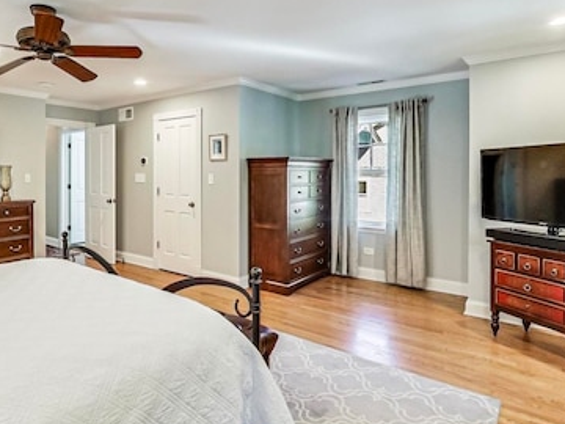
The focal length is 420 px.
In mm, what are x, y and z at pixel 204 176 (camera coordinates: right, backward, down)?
(-990, -5135, -440)

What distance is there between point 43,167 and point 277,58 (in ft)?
11.2

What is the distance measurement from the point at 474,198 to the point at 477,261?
584mm

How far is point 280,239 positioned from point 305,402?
2.38 meters

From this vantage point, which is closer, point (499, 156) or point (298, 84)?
point (499, 156)

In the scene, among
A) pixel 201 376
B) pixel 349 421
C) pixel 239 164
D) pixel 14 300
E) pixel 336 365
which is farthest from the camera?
pixel 239 164

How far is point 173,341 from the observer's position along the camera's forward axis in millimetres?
1437

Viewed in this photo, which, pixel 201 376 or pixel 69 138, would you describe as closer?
pixel 201 376

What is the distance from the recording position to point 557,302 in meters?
3.35

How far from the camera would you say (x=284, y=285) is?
4765 millimetres

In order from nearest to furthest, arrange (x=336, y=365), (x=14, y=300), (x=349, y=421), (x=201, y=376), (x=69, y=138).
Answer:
1. (x=201, y=376)
2. (x=14, y=300)
3. (x=349, y=421)
4. (x=336, y=365)
5. (x=69, y=138)

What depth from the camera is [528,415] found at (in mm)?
2632

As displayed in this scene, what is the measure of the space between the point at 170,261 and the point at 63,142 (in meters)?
3.28

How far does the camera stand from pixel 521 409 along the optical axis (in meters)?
2.69

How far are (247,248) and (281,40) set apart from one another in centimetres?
248

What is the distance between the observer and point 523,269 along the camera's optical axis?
140 inches

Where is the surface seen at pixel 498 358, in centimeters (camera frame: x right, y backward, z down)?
(152, -337, 106)

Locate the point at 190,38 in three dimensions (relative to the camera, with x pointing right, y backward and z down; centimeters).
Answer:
(-76, -330, -140)

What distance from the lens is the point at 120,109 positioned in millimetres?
5918

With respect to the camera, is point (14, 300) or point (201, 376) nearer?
point (201, 376)

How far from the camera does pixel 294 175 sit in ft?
15.8

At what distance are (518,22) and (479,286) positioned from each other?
226 cm

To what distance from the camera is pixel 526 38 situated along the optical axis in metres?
3.63
